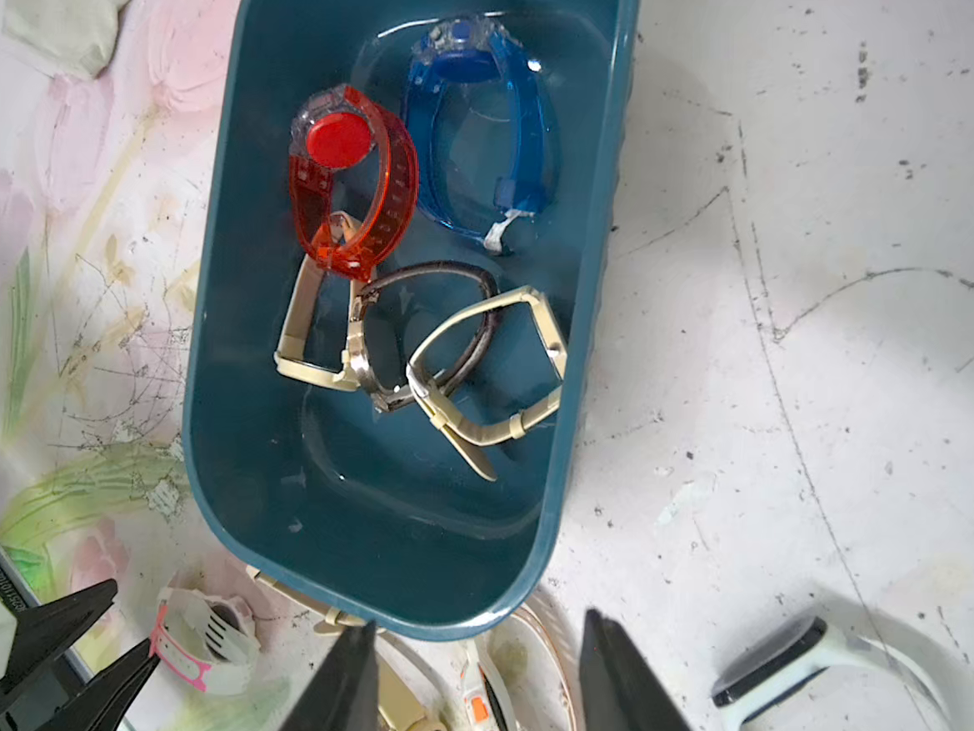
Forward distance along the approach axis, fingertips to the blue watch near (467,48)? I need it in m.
0.183
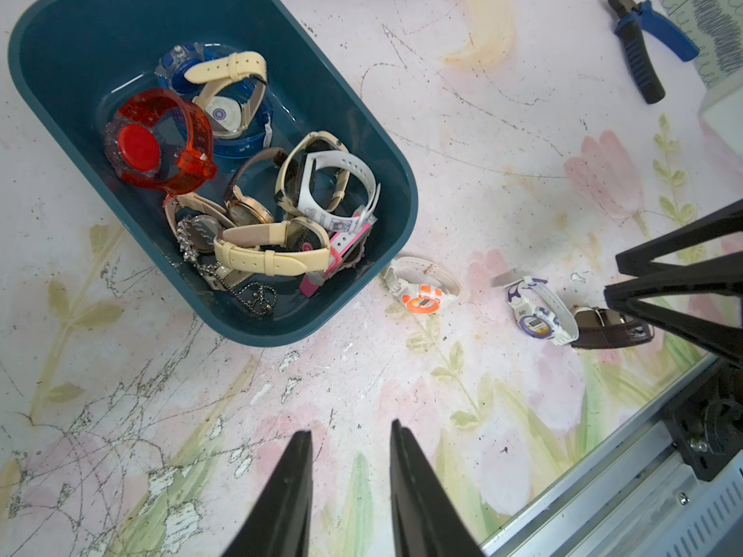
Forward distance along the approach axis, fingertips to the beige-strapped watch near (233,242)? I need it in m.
0.133
